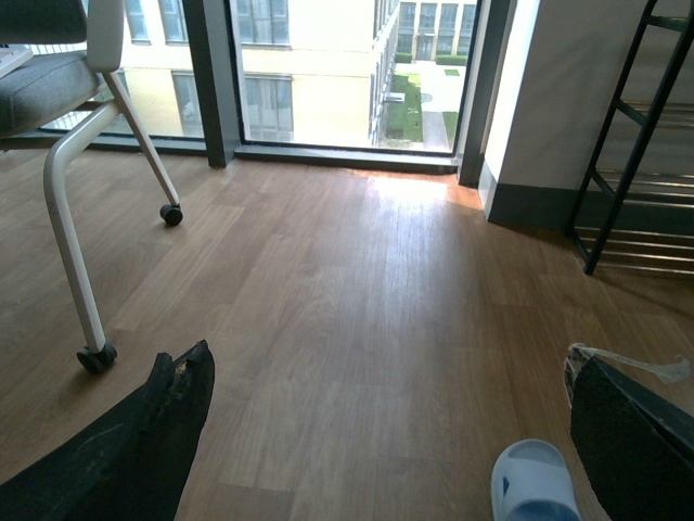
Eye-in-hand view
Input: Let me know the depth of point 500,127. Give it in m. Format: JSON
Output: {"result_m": 1.182}
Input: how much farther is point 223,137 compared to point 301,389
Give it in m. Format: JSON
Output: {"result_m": 0.775}
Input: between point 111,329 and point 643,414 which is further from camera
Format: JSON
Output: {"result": "point 111,329"}
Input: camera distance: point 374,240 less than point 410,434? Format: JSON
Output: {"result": false}
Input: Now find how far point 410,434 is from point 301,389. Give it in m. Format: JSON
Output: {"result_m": 0.187}
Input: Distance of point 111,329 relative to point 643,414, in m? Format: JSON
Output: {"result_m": 0.891}
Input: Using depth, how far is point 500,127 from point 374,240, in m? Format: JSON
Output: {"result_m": 0.475}
